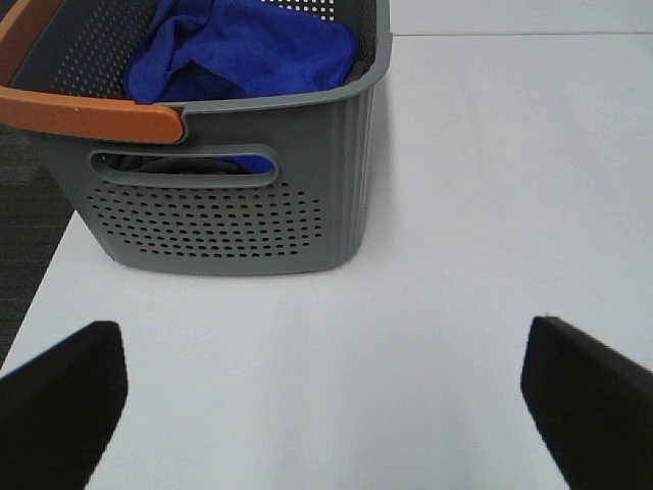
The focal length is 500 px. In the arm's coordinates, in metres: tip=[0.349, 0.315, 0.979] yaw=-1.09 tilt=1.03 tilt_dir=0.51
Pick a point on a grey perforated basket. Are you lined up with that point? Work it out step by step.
Grey perforated basket: at (236, 214)
Going straight down, the gripper lands: below the picture
Offset right in the picture ≈ -0.067 m
Offset up in the picture ≈ 0.179 m
Picture right, in the arm's axes = (cos(yaw), sin(yaw)) = (cos(-1.09), sin(-1.09)) = (0.462, -0.887)
Picture up, in the arm's axes = (-sin(yaw), cos(yaw)) = (0.887, 0.462)
Move = offset right · picture right + offset up · picture up = -0.067 · (0.462, -0.887) + 0.179 · (0.887, 0.462) = (0.128, 0.142) m
Goal = tip + move = (0.349, 0.315) + (0.128, 0.142) = (0.477, 0.457) m
Distance to move = √(0.128² + 0.142²) = 0.191 m
Lined up (within 0.02 m)? 0.191 ≥ 0.02, so no
